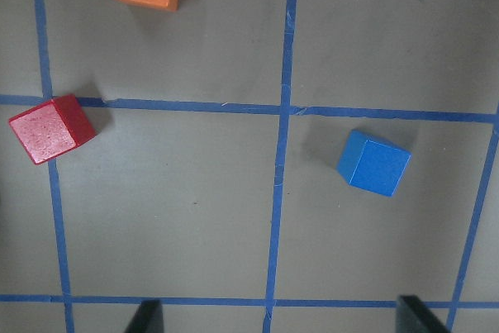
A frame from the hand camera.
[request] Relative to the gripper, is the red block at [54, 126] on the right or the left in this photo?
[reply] Left
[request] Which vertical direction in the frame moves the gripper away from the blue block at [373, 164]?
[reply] Down
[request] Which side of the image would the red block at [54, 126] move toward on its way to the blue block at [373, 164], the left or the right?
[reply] Right
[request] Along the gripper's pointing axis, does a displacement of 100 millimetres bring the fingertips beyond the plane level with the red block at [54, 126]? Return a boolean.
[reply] False
